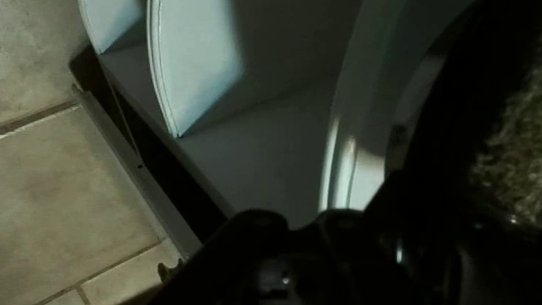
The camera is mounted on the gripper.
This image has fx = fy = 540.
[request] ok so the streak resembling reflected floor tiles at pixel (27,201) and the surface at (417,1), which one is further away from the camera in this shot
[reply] the streak resembling reflected floor tiles at pixel (27,201)
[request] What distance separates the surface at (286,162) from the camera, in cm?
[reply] 46.6 cm
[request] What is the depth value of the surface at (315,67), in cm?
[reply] 54.9 cm
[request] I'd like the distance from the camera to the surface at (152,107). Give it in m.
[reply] 0.577 m
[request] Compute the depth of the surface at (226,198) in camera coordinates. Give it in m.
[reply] 0.444 m
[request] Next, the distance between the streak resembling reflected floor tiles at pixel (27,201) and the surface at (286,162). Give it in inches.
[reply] 20.5 in
